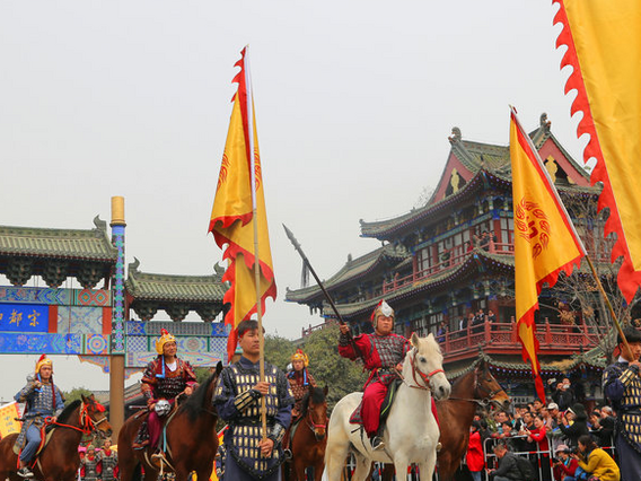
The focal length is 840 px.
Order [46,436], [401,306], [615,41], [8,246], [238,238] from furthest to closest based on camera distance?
1. [401,306]
2. [8,246]
3. [46,436]
4. [238,238]
5. [615,41]

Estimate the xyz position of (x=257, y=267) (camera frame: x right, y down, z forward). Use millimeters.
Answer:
(-525, 225, 7104)

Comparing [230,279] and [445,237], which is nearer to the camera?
[230,279]

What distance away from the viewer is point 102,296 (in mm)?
34131

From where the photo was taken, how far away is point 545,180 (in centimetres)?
805

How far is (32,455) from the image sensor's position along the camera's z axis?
11819 millimetres

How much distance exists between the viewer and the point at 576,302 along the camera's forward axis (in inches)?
1319

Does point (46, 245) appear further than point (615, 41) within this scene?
Yes

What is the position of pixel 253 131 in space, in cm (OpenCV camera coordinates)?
(-62, -102, 791)

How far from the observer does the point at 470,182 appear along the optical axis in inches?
1375

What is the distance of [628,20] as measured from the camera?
18.6 feet

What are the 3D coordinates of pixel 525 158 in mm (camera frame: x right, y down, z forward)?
(2064, -824, 8371)

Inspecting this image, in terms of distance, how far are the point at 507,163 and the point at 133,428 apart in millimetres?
28448

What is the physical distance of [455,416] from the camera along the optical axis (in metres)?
11.3

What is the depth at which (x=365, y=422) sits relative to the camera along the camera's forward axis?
29.8ft

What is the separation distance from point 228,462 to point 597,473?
8.81 meters

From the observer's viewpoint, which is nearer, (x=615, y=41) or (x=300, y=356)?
(x=615, y=41)

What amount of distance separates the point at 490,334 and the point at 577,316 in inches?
179

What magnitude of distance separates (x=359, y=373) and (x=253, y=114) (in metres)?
29.6

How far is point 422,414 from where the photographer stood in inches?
342

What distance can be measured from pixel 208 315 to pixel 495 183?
45.1 feet

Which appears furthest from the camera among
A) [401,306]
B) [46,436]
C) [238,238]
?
[401,306]

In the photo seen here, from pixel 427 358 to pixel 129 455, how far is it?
4.16 meters
